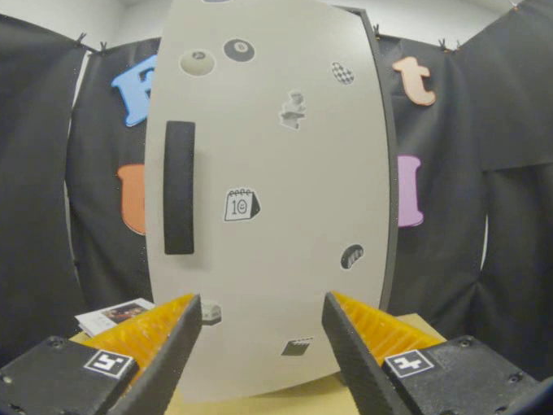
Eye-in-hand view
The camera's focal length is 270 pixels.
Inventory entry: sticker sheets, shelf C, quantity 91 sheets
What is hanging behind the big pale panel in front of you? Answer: Dark sheets with colourful letter shapes on them hang behind the panel.
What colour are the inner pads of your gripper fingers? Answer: Orange
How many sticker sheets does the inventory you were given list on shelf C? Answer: 91 sheets
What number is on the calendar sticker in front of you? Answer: The number 10
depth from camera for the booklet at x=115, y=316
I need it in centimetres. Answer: 63.4 cm
